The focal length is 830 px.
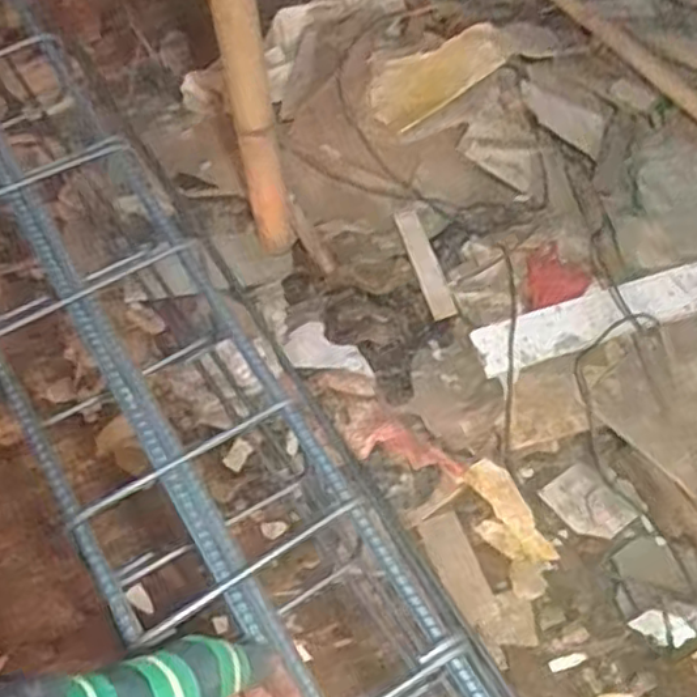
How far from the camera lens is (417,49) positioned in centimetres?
179.3

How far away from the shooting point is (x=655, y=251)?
1637 millimetres

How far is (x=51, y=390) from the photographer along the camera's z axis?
66.79 inches

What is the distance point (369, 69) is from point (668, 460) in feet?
3.32

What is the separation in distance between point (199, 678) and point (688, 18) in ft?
7.05

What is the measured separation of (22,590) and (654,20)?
189.5cm

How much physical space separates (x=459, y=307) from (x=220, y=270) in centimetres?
55.9

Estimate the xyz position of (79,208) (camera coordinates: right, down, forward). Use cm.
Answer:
(-60.2, -31.2, 191.2)

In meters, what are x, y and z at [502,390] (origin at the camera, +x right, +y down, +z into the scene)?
(0.284, 0.077, 1.520)

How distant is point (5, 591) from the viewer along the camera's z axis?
1.45 m

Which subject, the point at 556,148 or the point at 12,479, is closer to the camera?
the point at 12,479

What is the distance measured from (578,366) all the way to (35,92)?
144.0 cm

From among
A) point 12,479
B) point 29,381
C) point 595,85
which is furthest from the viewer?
point 595,85

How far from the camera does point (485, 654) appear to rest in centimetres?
134.6

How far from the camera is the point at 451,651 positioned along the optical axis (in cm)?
135.1

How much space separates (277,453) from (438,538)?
0.34 m

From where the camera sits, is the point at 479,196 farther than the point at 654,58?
No

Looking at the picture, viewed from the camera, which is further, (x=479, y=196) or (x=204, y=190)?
(x=204, y=190)

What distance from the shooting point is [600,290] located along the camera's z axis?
1.59 meters

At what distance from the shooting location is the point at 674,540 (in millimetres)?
1425

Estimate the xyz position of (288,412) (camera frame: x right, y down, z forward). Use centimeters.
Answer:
(-11.3, 12.2, 157.9)

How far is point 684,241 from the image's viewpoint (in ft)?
5.43

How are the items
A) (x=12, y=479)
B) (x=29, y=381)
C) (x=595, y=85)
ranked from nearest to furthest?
(x=12, y=479), (x=29, y=381), (x=595, y=85)
